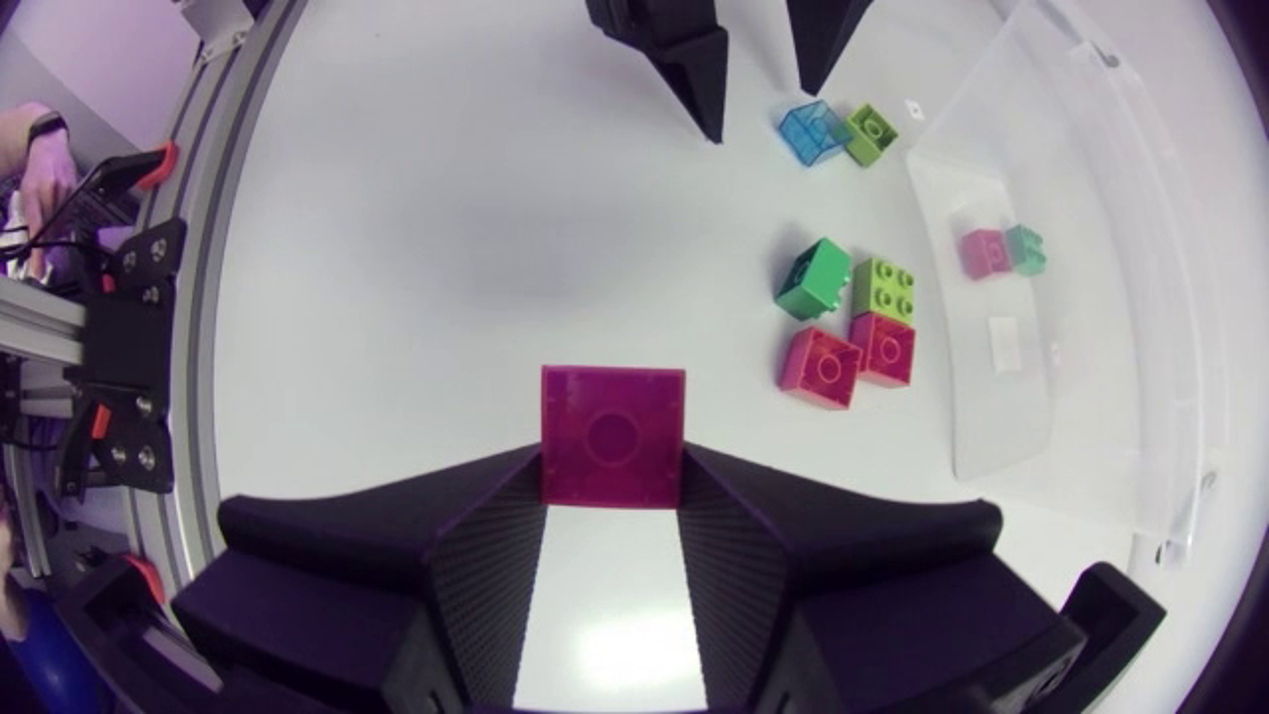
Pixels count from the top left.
**I'm curious how wide the magenta brick is. Tell me briefly.**
Around 1.2 inches, I'd say.

**Estimate the camera's range to the magenta brick. Tell me briefly.**
Maybe 3.8 inches.

